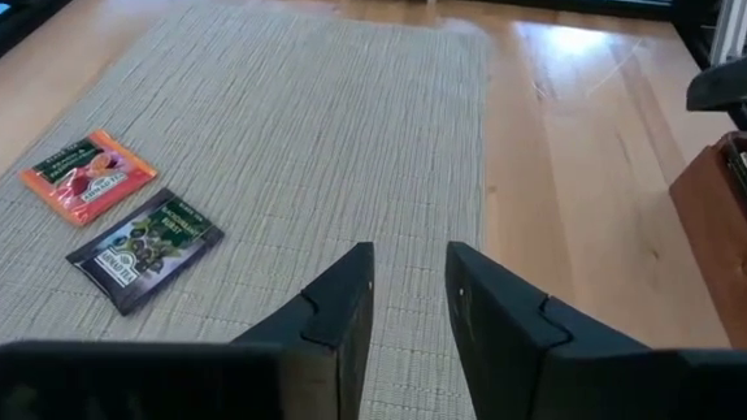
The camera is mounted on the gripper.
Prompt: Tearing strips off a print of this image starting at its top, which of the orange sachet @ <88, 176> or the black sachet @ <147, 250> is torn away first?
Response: The orange sachet.

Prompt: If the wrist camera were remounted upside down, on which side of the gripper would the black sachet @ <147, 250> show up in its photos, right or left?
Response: Right.

